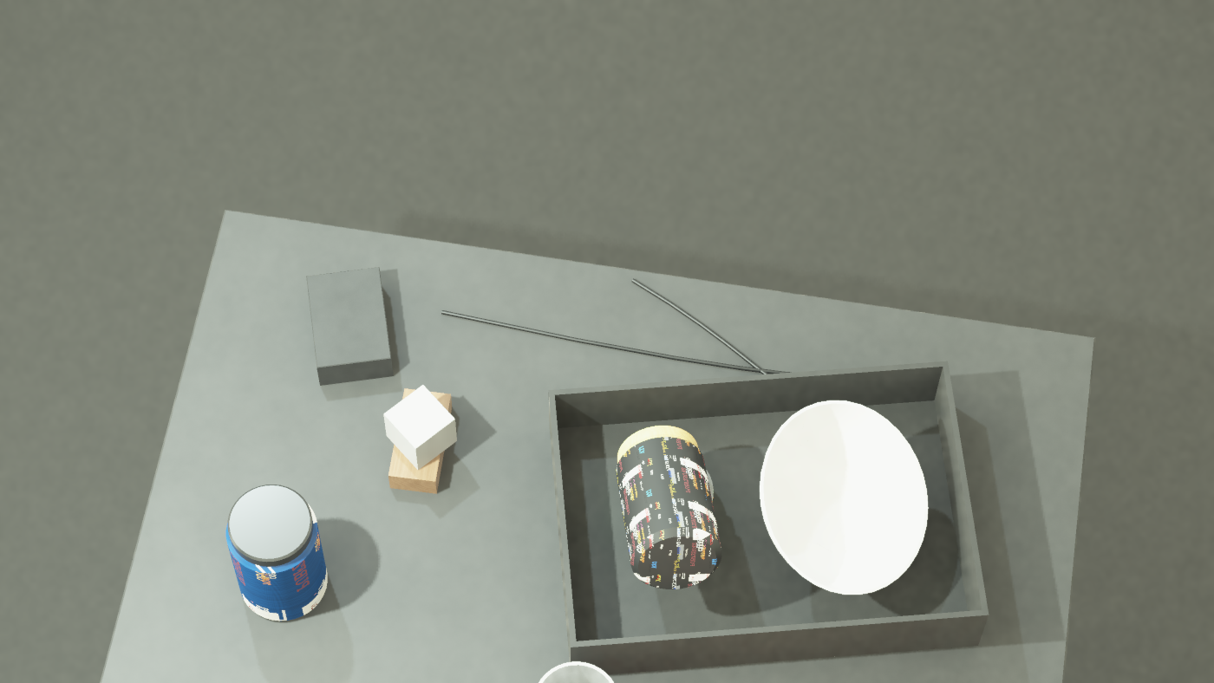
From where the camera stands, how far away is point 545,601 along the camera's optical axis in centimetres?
260.4

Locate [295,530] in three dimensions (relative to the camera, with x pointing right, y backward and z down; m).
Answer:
(-0.278, -2.484, 0.168)

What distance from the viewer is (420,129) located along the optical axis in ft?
12.043

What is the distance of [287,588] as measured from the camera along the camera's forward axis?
99.27 inches

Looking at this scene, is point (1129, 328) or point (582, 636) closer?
point (582, 636)

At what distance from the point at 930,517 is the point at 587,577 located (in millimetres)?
331

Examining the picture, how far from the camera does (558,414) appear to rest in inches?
104.69

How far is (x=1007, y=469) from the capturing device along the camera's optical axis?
105.22 inches

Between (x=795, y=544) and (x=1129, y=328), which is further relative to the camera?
(x=1129, y=328)

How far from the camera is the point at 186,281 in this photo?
11.682ft

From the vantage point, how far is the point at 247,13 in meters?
3.754

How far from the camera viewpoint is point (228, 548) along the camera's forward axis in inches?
103.39

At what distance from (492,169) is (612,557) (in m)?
1.118

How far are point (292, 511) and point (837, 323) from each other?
1.944 feet

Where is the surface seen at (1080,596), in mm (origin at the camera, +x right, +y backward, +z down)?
(573, -3370, 309)

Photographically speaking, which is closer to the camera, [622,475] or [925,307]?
[622,475]

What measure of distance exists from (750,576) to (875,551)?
121mm
